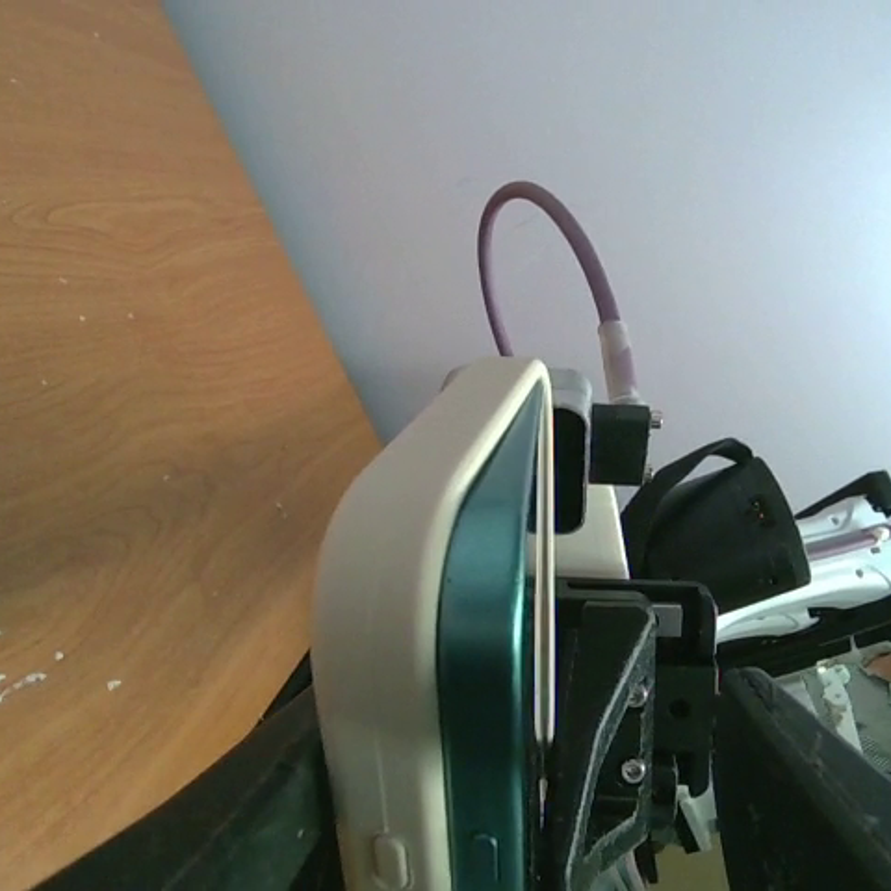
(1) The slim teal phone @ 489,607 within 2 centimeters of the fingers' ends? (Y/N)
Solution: N
